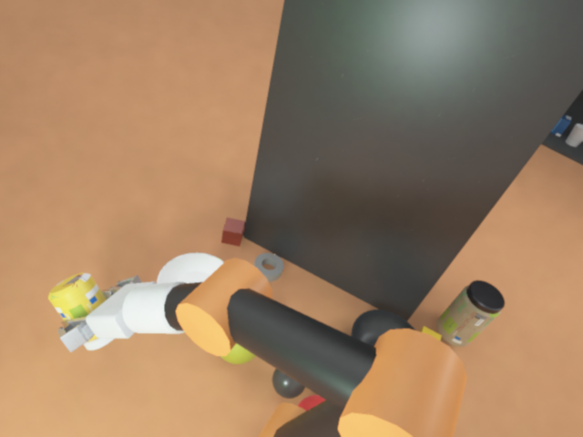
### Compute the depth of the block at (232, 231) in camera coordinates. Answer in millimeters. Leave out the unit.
817

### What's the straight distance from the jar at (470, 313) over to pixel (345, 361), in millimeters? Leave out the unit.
503

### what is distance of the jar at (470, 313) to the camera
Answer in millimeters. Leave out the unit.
706

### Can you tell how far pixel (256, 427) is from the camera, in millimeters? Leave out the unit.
587

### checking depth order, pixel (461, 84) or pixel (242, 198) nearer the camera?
pixel (461, 84)

